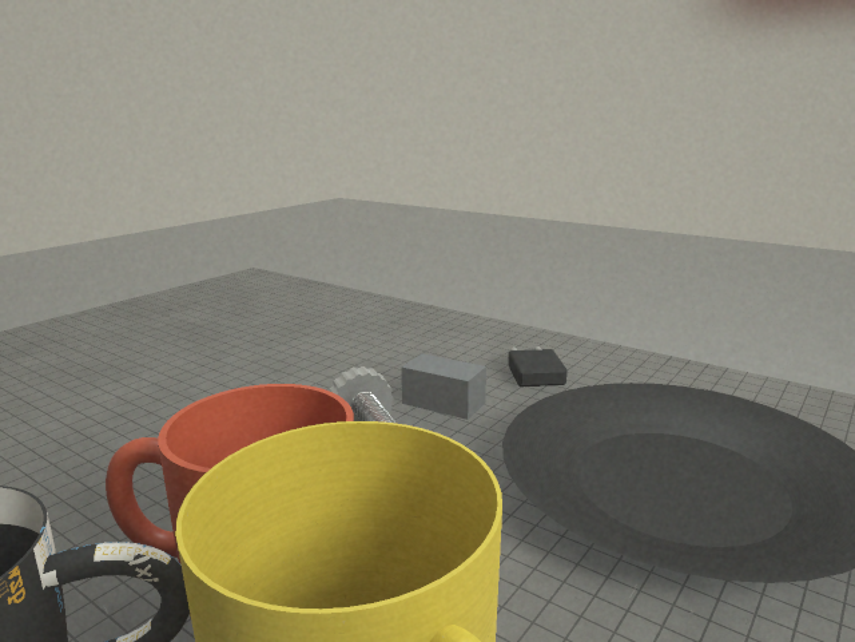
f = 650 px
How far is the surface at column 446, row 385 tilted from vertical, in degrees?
0
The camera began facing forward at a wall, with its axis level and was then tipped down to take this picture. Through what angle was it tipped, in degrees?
19
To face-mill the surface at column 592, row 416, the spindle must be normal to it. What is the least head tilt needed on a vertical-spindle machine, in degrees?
21
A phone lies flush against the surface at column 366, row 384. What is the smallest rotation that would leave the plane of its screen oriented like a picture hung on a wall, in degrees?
1
